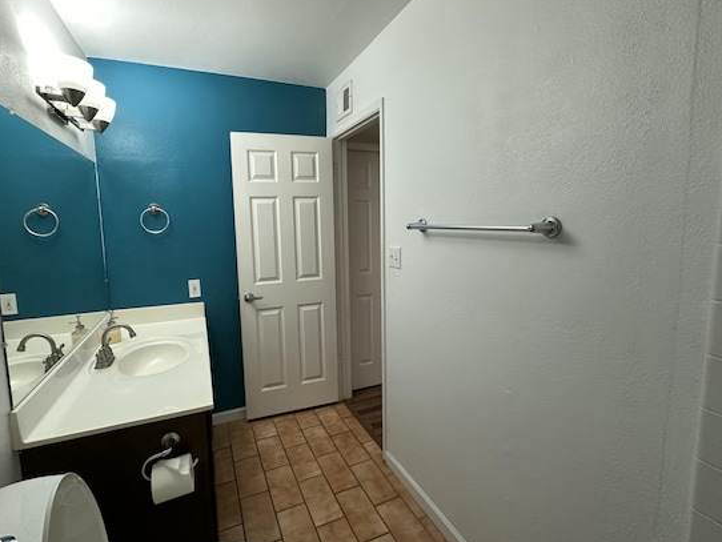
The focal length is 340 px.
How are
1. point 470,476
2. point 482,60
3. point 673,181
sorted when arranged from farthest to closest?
1. point 470,476
2. point 482,60
3. point 673,181

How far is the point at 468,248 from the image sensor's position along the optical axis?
129cm

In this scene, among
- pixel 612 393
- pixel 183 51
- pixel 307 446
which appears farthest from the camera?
pixel 307 446

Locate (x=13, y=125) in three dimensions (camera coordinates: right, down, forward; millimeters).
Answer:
(-1099, -459, 980)

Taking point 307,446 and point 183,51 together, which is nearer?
point 183,51

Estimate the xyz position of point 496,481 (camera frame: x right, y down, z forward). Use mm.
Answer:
(473, 745, 1278)

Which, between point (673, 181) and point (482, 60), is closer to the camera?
point (673, 181)

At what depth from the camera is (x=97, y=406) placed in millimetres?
1118

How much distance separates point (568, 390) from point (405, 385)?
0.88 metres

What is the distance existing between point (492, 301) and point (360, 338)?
1.74 m

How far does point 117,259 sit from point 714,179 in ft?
8.25

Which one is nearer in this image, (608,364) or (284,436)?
(608,364)

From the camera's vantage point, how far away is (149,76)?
1912 millimetres

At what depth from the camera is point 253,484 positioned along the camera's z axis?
1820 millimetres

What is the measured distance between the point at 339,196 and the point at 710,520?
7.10ft

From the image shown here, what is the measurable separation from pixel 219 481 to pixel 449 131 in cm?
208

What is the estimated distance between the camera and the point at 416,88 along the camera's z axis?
1482 millimetres

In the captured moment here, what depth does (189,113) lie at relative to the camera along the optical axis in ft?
6.68

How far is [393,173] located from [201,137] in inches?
51.3

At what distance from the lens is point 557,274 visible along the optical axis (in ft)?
3.26

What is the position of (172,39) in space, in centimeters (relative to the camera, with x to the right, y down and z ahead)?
(-98, -120, 165)

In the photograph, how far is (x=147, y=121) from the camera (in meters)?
1.94

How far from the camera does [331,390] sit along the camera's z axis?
102 inches
